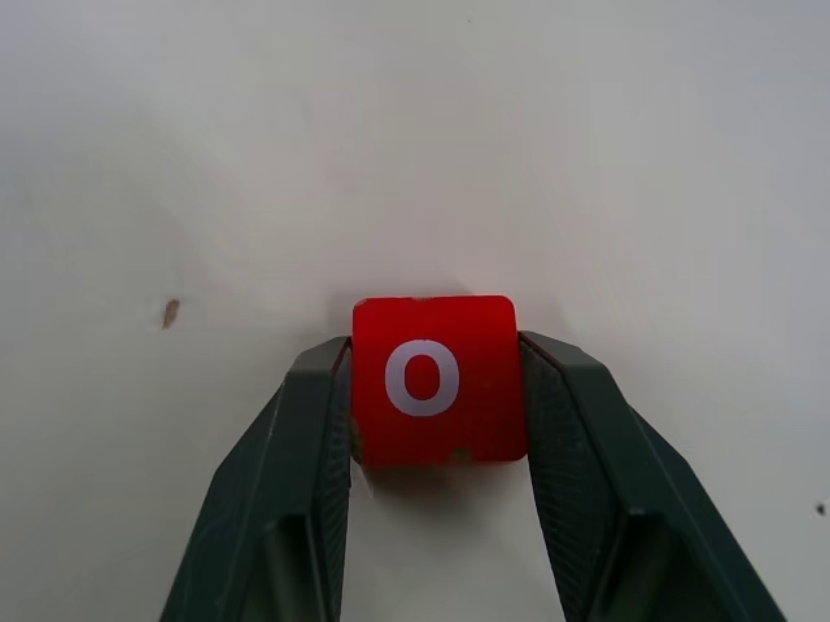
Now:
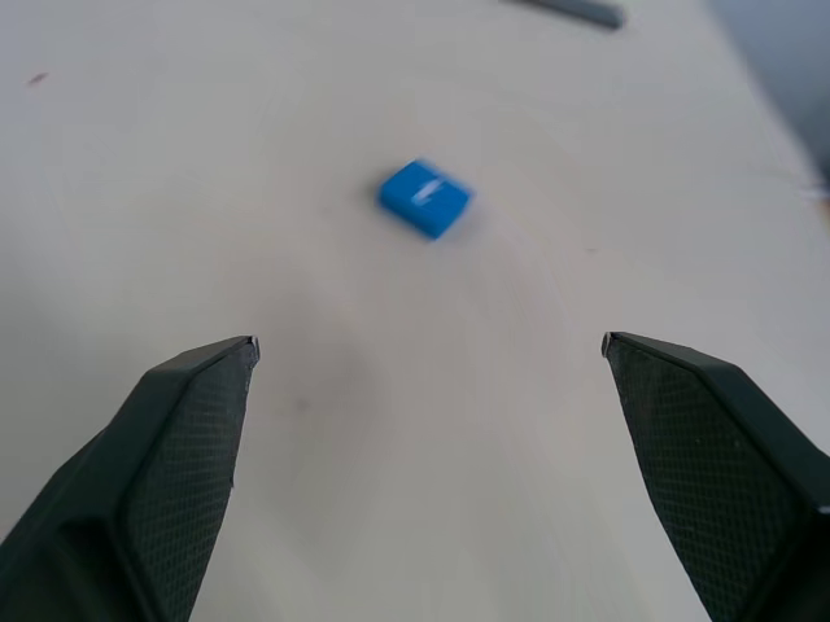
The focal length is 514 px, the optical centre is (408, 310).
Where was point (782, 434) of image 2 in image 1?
on the gripper
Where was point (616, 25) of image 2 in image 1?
out of view
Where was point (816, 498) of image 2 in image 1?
on the gripper
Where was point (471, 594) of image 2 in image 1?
out of view
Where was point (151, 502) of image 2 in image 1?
on the gripper
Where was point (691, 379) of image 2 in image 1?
on the gripper
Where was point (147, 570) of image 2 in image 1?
on the gripper
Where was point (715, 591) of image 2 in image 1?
on the gripper
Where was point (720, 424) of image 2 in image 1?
on the gripper
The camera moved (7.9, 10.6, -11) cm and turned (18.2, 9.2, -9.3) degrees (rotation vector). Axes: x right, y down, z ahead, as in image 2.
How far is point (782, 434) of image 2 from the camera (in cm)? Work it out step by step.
Same point in image 1: it moves with the camera, so can't triangulate
Estimated depth ≈ 6.2 cm
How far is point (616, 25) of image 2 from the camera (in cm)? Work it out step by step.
Same point in image 1: out of view, so can't triangulate
Estimated depth ≈ 39.0 cm
